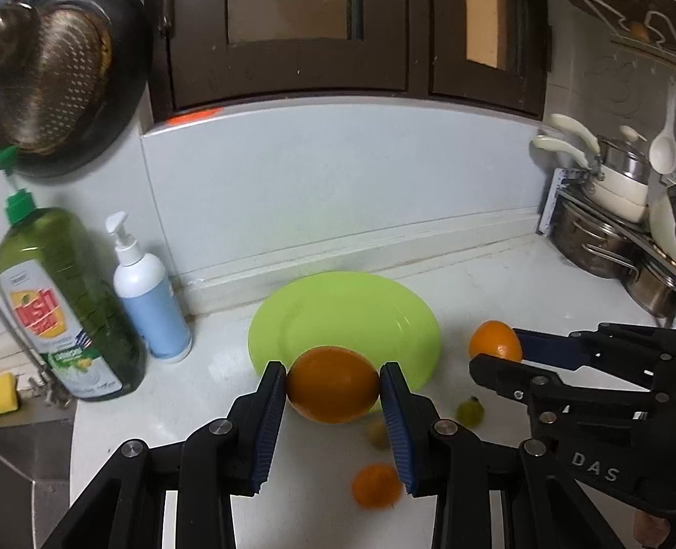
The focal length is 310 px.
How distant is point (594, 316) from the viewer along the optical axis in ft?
1.234

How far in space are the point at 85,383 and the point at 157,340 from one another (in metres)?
0.105

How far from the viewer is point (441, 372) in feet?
1.029

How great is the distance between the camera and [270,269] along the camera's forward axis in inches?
15.84

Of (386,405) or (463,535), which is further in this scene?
(386,405)

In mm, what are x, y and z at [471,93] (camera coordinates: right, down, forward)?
(239, -329, 442)

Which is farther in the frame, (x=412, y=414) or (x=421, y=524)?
(x=421, y=524)

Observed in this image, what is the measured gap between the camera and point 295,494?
20.7 centimetres

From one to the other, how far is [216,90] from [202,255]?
217mm

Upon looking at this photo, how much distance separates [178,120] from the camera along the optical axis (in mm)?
286

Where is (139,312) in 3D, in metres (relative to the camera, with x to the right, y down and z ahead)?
(-0.202, 0.036, 0.262)

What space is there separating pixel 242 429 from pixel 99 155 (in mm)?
335

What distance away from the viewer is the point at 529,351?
0.152 m

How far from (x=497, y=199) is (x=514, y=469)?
0.561 meters

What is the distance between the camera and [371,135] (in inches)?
14.25

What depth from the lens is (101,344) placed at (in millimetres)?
233

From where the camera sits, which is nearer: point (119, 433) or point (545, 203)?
point (119, 433)

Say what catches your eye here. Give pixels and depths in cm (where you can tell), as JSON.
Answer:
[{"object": "green dish-soap bottle", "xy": [65, 303]}, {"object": "white pump bottle", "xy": [150, 298], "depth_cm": 26.2}, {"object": "rack", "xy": [633, 233]}, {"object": "green plate", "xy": [356, 313], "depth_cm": 38.6}]
